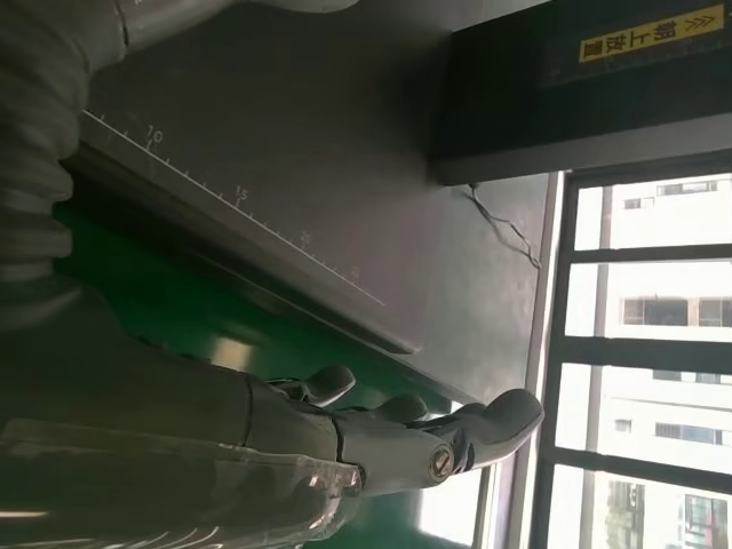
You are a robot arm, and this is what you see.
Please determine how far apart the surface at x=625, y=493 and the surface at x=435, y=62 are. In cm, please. That's roughly 149.9 centimeters.
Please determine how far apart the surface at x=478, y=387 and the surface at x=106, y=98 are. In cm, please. That's roughly 35.9 centimeters.
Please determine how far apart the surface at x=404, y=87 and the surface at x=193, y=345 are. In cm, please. That's roughly 19.4 centimeters.
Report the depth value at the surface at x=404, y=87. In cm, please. Looks like 29.9 centimeters.
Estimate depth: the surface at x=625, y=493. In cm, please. Roughly 137.7 centimeters.
